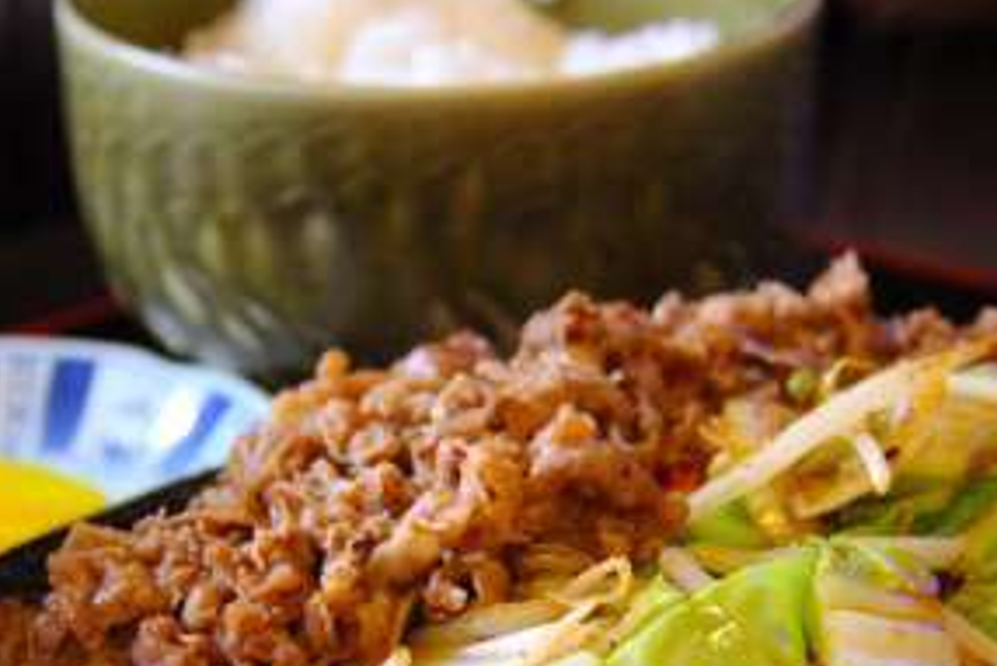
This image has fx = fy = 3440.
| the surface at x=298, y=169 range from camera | 0.603 m |
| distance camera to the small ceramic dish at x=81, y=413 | 0.618 m |
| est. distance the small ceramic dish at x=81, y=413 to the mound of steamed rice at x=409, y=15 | 0.108 m |
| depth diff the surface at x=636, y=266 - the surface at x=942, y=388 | 0.101 m |
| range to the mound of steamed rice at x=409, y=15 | 0.666 m |
